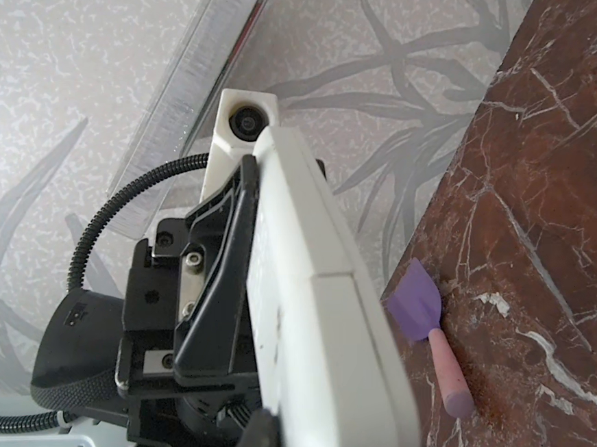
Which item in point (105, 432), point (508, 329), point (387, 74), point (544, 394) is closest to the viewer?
point (105, 432)

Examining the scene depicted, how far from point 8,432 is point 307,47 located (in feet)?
1.719

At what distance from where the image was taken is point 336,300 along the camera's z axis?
3.41 inches

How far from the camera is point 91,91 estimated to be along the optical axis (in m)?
0.640

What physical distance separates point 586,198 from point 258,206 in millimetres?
356

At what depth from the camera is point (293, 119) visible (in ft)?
2.229

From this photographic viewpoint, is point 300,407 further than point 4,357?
No

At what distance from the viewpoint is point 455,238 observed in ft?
1.824

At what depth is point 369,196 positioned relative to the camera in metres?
0.724

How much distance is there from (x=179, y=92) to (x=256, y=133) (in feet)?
1.106

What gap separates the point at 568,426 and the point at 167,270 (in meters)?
0.303

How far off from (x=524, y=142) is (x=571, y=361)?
0.236 meters

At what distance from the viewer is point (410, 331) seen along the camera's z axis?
55.8 centimetres

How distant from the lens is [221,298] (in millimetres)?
166

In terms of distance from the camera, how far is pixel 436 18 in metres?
0.658

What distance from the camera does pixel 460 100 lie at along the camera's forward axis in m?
0.697

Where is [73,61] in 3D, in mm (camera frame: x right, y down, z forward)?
(-302, -208, 627)

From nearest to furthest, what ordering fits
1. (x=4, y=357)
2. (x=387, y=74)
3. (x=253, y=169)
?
(x=253, y=169), (x=387, y=74), (x=4, y=357)

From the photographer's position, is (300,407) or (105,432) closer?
(300,407)

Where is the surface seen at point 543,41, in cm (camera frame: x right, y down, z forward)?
(30.0, -20.9, 52.9)

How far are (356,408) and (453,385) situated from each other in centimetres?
38.9

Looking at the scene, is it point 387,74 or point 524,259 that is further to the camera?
point 387,74

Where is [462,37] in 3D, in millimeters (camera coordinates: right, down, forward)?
(252, -267, 670)
